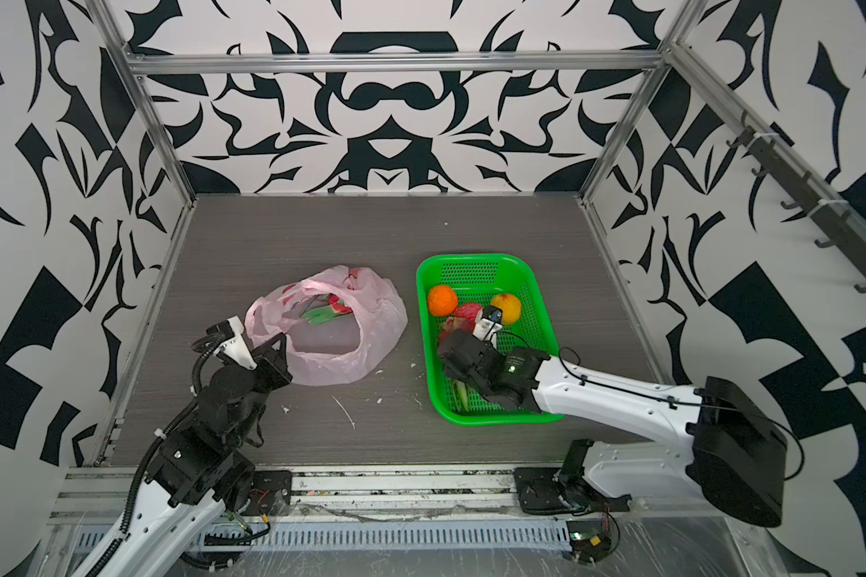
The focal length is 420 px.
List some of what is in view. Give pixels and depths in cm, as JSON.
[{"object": "small green-lit circuit board", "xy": [591, 541], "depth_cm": 71.3}, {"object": "white slotted cable duct", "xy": [499, 534], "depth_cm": 71.6}]
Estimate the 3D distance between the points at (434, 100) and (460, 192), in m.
0.33
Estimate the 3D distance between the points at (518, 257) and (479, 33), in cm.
51.2
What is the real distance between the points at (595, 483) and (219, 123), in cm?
110.0
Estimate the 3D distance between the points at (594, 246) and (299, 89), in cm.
88.1
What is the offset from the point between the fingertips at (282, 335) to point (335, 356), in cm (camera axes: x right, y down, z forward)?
9.8, 3.6, -0.7
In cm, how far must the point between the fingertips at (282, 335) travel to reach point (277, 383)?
10.5
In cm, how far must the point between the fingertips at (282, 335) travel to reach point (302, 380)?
12.6
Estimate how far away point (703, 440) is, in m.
0.42
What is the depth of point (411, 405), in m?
0.86
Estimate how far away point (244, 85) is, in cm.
102.5
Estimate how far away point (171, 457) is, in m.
0.55
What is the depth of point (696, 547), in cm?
70.2
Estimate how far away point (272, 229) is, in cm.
123.3
